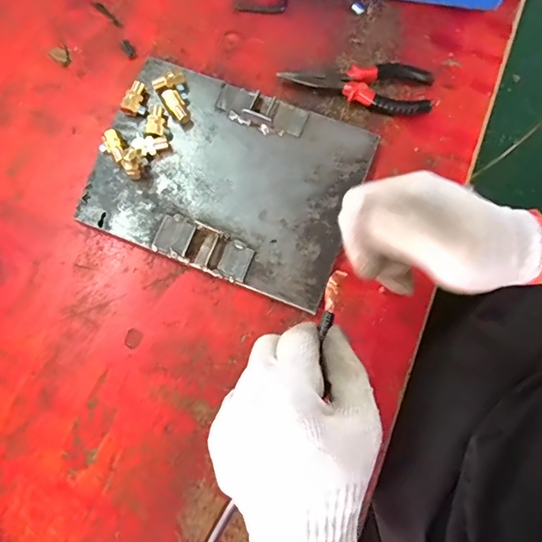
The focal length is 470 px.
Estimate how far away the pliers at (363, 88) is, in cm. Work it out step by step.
Opposite edges: (276, 77), (433, 77)
Real size across the line of sight: about 16.4 cm
Apparent size = 433 - 276 = 157 px
Depth = focal length * real size / apparent size = 470 * 16.4 / 157 = 49.1 cm
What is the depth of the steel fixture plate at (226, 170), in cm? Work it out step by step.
Opposite edges: (95, 158), (339, 250)
Real size across the line of sight: about 26.0 cm
Apparent size = sqrt((339 - 95)^2 + (250 - 158)^2) = 261 px
Depth = focal length * real size / apparent size = 470 * 26.0 / 261 = 46.8 cm
